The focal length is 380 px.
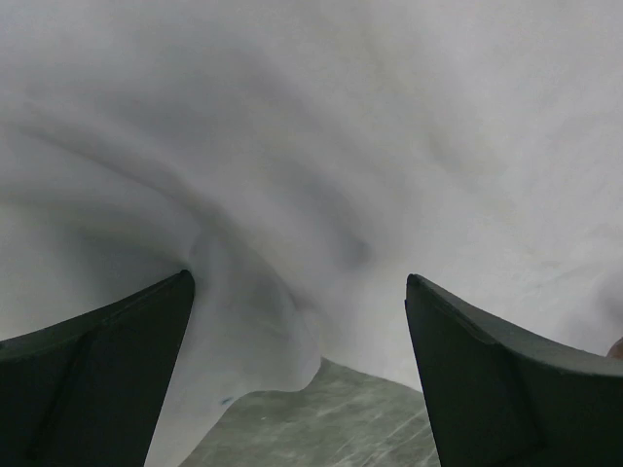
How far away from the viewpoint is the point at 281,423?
225 mm

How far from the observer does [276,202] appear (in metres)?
0.15

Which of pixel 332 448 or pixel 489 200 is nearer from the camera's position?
pixel 489 200

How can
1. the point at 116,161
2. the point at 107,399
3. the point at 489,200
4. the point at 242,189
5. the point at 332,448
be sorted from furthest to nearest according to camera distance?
the point at 332,448 → the point at 489,200 → the point at 242,189 → the point at 116,161 → the point at 107,399

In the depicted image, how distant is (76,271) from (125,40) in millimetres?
78

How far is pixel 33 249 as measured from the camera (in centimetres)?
12.2

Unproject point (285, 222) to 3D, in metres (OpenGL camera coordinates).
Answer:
(-0.010, 0.006, -0.156)

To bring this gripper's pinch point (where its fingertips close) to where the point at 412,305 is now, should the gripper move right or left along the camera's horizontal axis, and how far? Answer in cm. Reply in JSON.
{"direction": "right", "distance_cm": 4.3}

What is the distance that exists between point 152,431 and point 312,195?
0.10 m

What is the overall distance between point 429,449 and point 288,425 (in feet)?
0.58

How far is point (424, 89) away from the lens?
0.15 meters

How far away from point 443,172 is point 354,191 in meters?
0.05

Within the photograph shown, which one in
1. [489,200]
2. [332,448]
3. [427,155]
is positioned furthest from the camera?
[332,448]

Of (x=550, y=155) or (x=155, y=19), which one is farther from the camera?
(x=550, y=155)

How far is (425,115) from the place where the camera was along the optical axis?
159 millimetres

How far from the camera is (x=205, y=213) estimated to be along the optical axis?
140 mm

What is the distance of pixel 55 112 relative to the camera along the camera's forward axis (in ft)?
0.35

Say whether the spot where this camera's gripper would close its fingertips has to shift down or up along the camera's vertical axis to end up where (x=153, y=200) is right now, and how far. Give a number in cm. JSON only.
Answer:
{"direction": "up", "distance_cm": 3.0}

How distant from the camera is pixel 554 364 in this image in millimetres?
63

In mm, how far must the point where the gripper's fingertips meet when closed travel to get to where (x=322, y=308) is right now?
47

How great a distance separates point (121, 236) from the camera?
5.18 inches

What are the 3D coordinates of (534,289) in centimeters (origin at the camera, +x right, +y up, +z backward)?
(16.1, -3.8, -27.1)

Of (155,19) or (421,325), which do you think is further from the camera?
(421,325)

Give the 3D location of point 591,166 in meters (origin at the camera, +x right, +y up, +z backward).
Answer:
(0.169, 0.042, -0.227)

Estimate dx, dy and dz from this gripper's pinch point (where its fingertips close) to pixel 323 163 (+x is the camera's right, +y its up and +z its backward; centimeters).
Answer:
(1.1, 4.6, -0.1)

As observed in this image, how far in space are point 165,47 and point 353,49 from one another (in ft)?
0.20
